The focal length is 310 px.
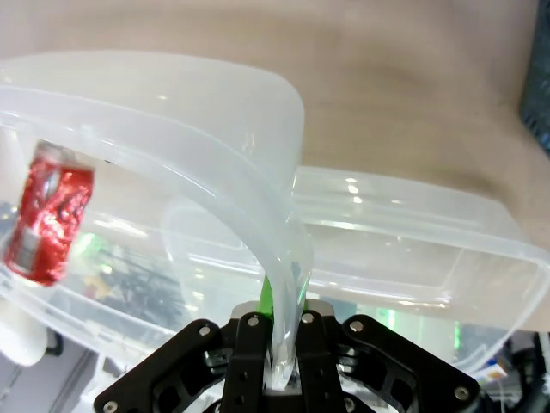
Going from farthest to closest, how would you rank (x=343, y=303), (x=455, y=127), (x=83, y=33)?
(x=343, y=303) > (x=83, y=33) > (x=455, y=127)

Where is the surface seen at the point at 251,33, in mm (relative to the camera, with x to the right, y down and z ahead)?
(-20, -145, 226)

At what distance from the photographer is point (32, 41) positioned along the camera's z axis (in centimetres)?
26.9

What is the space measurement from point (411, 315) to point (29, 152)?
2.067 feet

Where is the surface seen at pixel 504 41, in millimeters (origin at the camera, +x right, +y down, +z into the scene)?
(178, -133, 170)

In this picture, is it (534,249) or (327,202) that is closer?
(534,249)

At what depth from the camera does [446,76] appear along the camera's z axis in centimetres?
20.4

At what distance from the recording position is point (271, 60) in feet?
0.778

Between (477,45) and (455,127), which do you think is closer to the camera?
(477,45)

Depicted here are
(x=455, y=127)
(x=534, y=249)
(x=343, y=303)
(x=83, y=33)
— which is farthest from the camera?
(x=343, y=303)

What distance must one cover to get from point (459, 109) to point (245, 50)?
0.605 feet

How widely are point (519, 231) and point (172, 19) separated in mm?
399

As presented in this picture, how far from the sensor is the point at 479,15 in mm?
166

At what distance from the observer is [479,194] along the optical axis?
0.254m

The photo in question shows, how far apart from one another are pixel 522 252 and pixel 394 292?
0.200m

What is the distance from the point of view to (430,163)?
0.830 ft

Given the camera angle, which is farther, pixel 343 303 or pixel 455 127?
pixel 343 303

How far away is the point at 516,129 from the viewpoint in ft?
0.679

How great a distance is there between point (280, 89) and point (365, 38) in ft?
0.272

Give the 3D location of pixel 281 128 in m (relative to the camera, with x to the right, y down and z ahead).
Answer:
(0.005, -0.072, 0.261)

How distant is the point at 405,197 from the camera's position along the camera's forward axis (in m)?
0.269

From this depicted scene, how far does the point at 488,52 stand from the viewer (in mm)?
180

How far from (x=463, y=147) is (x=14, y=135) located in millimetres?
626
